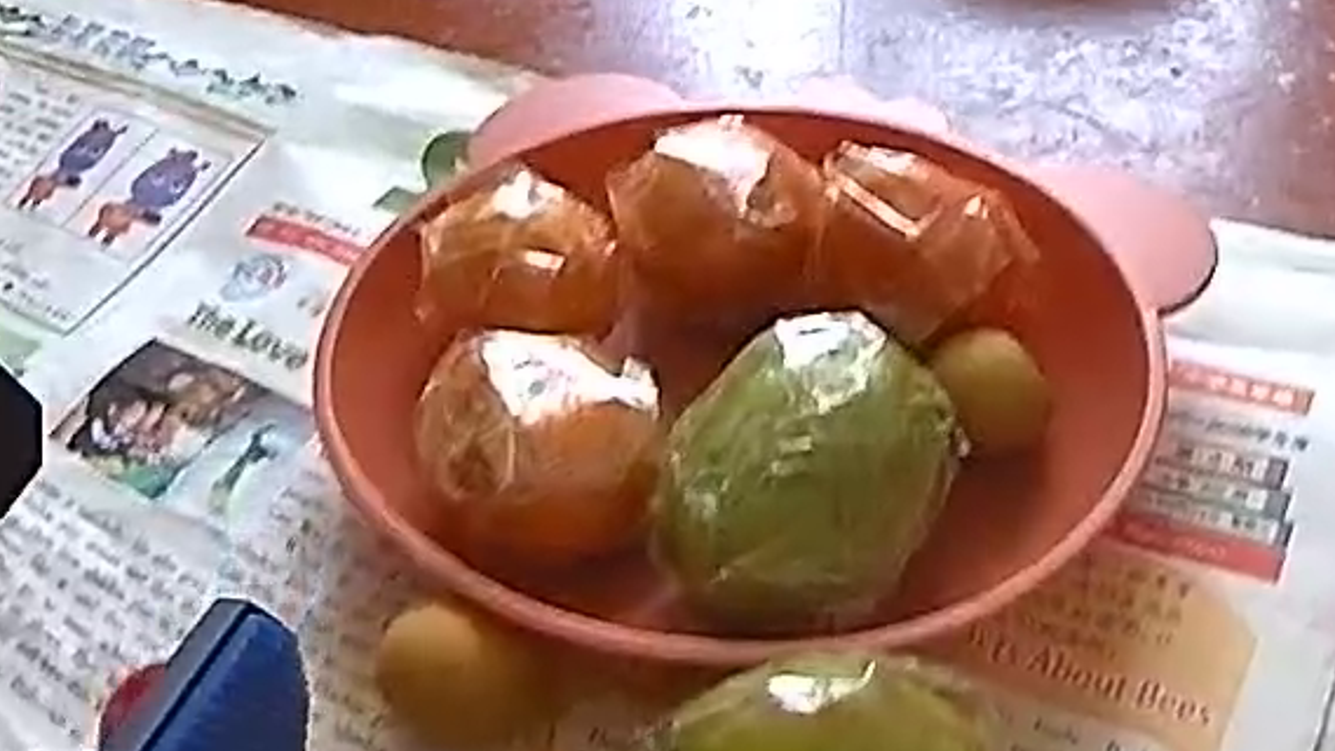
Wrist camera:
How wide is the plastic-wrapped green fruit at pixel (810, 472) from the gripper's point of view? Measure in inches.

2.1 in

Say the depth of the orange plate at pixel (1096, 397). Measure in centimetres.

25.5 cm

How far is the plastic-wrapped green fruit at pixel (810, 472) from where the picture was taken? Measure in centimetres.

21.8 cm

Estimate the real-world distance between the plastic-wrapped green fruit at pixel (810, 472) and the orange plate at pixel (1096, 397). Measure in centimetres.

6.2 cm

